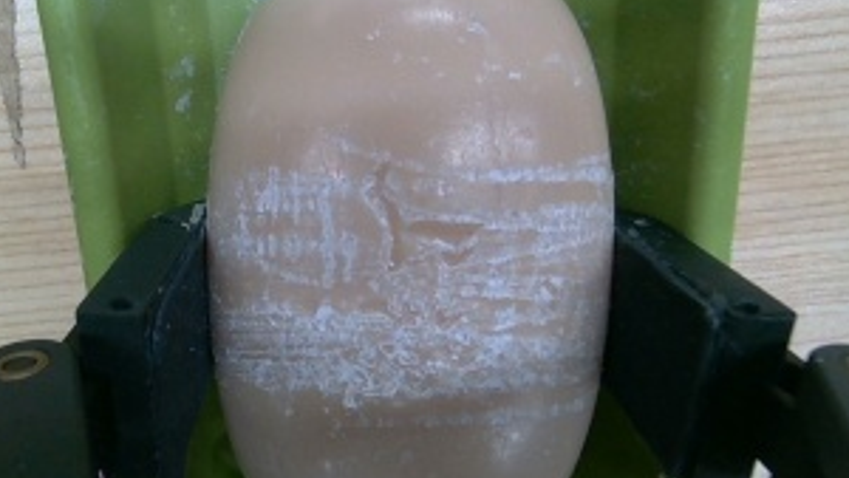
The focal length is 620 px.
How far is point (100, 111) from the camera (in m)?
0.086
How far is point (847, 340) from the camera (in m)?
0.126
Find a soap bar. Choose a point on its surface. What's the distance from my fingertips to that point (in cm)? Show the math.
Where the fingertips would meet: pixel (389, 278), depth ≈ 11.4 cm
Soap bar: pixel (408, 185), depth ≈ 7.0 cm
Ahead = object depth - fingertip depth = 7.0 - 11.4 = -4.4 cm
Right of the fingertips ≈ -0.1 cm
Down from the fingertips ≈ -1.3 cm
Total distance = sqrt(ahead^2 + right^2 + down^2) = sqrt((-4.4)^2 + (-0.1)^2 + (-1.3)^2) = 4.6 cm
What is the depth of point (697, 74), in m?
0.081
